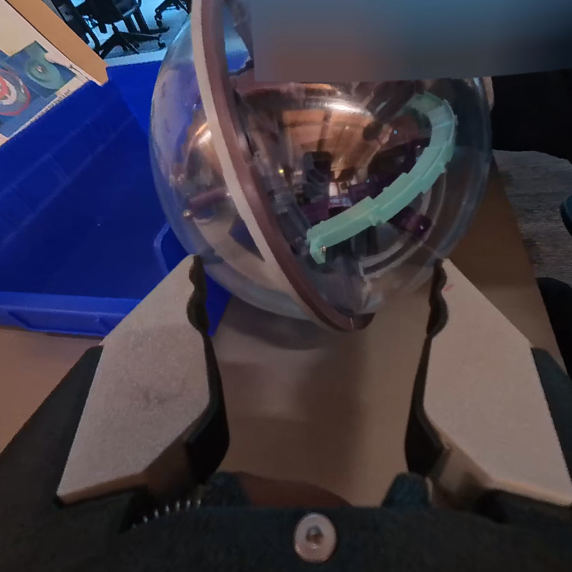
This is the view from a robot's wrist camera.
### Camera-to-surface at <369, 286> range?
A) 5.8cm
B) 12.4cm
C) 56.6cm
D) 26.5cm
B) 12.4cm

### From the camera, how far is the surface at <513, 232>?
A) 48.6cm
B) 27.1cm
B) 27.1cm

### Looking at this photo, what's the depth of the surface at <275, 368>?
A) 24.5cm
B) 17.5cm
A) 24.5cm

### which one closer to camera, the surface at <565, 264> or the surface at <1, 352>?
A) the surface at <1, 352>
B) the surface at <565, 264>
A) the surface at <1, 352>

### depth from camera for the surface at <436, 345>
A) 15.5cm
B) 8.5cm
B) 8.5cm

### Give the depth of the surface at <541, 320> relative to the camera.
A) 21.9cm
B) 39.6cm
A) 21.9cm

